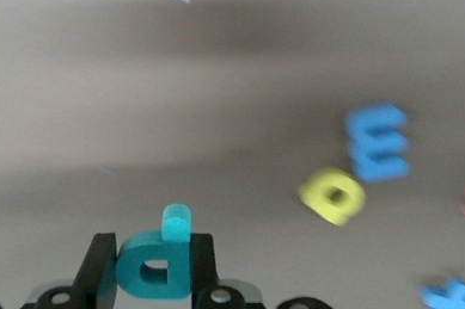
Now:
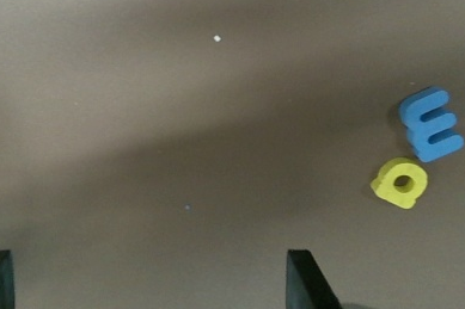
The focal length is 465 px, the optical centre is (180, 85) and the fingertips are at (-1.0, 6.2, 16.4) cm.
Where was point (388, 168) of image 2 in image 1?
[324, 177]
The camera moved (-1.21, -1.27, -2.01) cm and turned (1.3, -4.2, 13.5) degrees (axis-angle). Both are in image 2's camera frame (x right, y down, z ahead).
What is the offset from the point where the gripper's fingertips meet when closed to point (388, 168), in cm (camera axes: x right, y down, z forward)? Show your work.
In image 1: (324, 177)
Lens distortion: small
Corrected for the turn = (324, 177) rotated by (-1.3, 4.2, -13.5) degrees = (382, 149)
Parallax in y = 149 - 168 = -19 px
Pixels from centre = 149 - 85 = 64 px
Depth = (focal length × move down - pixels from centre × move ahead) / parallax = (465 × (-1.27) - 64 × (-2.01)) / (-19) = (-590.55 - (-128.64)) / (-19) = -461.91 / (-19) = 24.3 cm
Right of the camera = (x - centre x) × depth / focal length = (388 - 180) × 24.3 / 465 = 10.9 cm
Down from the camera = (y - centre y) × depth / focal length = (168 - 85) × 24.3 / 465 = 4.3 cm
Offset = (right, down, depth) - fingertips = (10.9, 4.3, 24.3) - (-1.0, 6.2, 16.4) = (11.9, -1.9, 7.9) cm
Between the fingers? no
